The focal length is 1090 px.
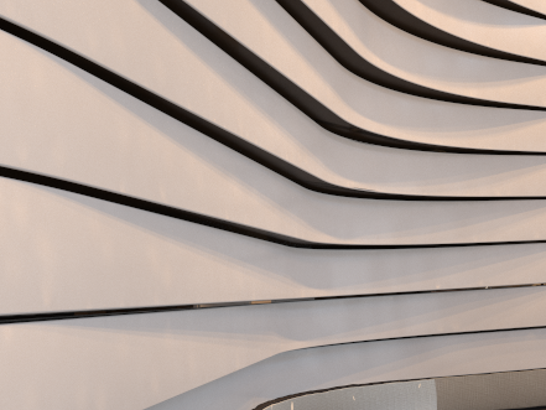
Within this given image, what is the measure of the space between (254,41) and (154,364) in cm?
81

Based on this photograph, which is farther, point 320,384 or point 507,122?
point 507,122

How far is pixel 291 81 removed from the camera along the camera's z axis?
109 inches

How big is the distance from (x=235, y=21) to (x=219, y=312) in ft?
2.38

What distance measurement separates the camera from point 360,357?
170 inches

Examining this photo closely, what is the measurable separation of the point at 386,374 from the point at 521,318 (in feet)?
2.11

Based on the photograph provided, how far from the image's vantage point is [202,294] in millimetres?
2289

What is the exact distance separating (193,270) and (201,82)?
380 millimetres

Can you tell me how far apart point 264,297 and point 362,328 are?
4.21 feet

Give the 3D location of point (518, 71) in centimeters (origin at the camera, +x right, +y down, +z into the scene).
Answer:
(98, -53, 443)

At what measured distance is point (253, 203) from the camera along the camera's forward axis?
269cm

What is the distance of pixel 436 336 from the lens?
14.7ft

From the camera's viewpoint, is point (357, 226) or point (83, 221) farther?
point (357, 226)

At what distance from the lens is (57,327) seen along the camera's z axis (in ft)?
4.87

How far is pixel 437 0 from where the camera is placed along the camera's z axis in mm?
3853

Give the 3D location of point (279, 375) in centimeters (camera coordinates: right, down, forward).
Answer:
(2, 62, 391)

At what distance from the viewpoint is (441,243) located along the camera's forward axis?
4.32 meters

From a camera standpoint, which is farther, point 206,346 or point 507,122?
point 507,122

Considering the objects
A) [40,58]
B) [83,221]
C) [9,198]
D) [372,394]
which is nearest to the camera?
[9,198]

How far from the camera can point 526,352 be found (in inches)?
180

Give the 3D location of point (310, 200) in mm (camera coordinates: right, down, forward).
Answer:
(120, -14, 3553)

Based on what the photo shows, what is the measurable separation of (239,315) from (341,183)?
33.7 inches

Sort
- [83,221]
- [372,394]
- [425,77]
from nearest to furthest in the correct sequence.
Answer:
[83,221] → [425,77] → [372,394]
